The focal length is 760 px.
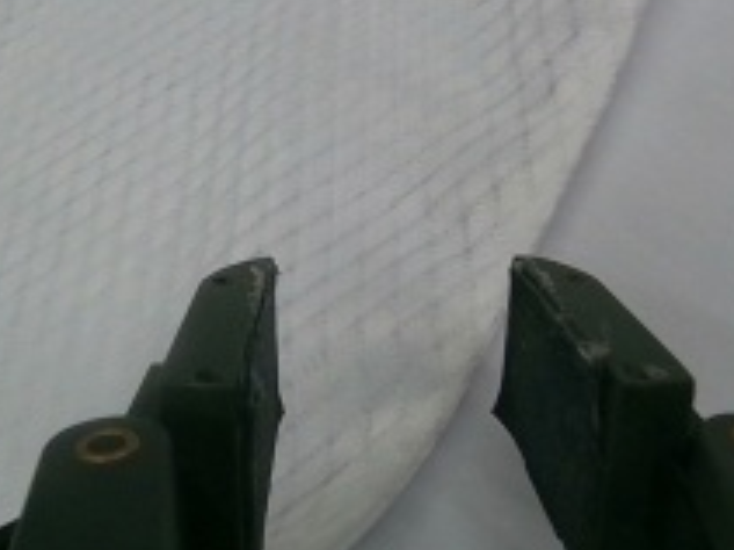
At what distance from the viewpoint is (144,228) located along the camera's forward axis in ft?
0.498

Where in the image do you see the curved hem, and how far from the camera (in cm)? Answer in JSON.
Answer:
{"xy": [433, 388], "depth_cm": 12.7}

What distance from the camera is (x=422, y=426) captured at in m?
0.124

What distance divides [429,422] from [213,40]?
0.341ft

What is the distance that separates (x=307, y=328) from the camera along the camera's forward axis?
0.136 metres

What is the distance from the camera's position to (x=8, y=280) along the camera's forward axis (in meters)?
0.150

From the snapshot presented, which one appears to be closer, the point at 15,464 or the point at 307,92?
the point at 15,464

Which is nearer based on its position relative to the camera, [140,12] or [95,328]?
[95,328]

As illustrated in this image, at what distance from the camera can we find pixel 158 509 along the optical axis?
6.2 cm

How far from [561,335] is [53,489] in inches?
2.07

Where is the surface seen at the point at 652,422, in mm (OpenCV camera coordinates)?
(27, 14, 72)

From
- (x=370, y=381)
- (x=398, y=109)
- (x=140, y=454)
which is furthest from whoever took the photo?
(x=398, y=109)

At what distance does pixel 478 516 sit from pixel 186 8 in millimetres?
134

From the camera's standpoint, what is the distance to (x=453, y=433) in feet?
0.413

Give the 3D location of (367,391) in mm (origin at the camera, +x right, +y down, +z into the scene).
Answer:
(0, 20, 128)

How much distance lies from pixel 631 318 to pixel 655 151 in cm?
7.6

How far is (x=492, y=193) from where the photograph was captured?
0.145 m

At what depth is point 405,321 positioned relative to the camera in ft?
0.441
